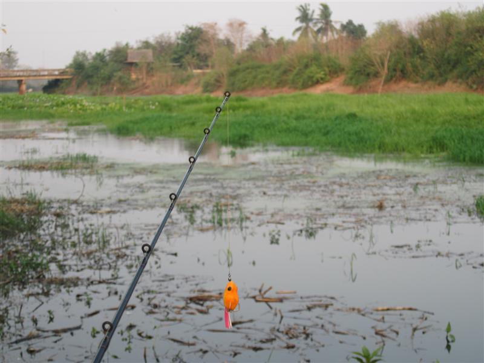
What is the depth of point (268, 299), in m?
5.789
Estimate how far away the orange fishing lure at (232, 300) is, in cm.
304.3
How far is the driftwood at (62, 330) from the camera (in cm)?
520.3
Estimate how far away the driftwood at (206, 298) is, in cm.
584.0
